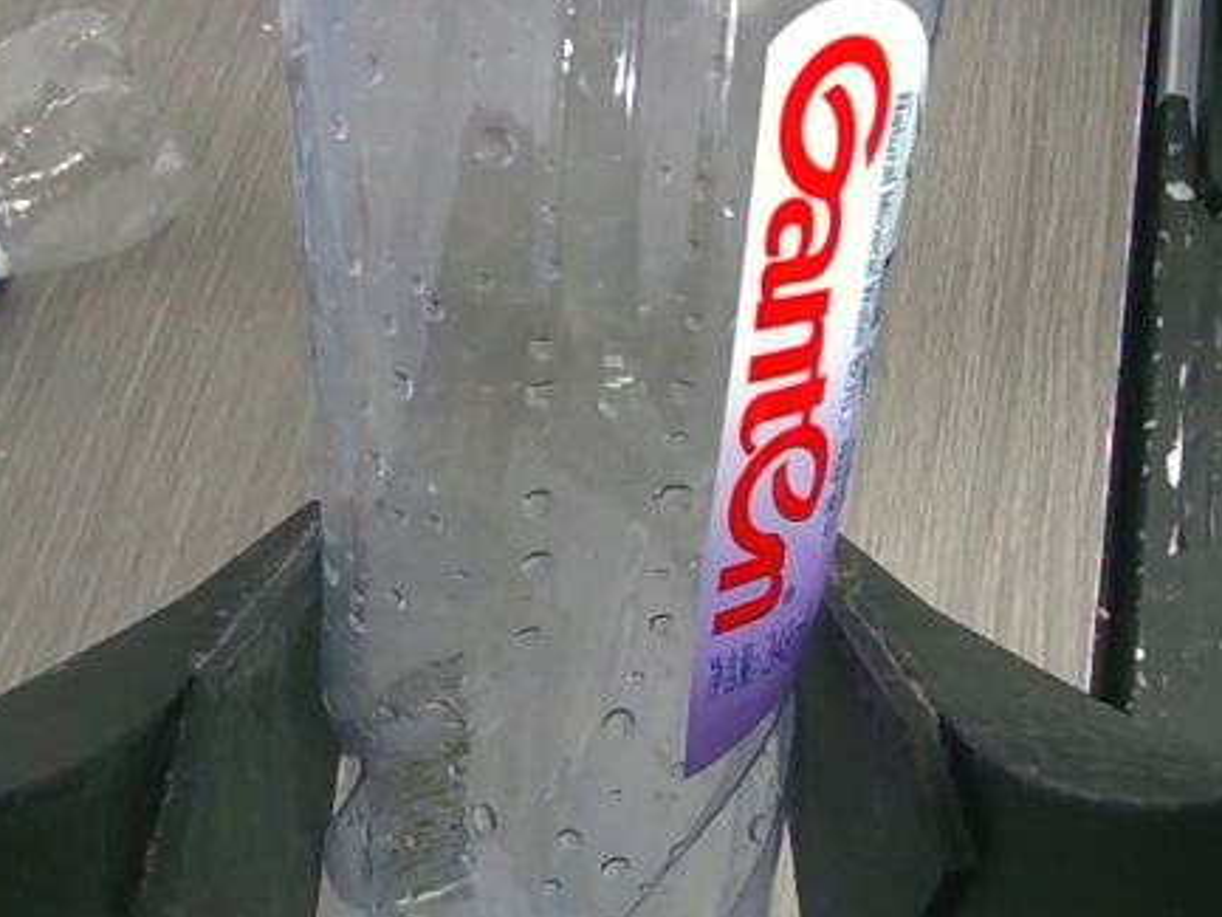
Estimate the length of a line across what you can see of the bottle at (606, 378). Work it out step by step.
Actual size ≈ 4.5 cm
Endpoints: (320, 378), (864, 378)
Apparent size = 864 - 320 = 544 px
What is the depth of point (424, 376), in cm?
9.5
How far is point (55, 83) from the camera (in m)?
0.324
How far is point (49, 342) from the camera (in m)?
0.362
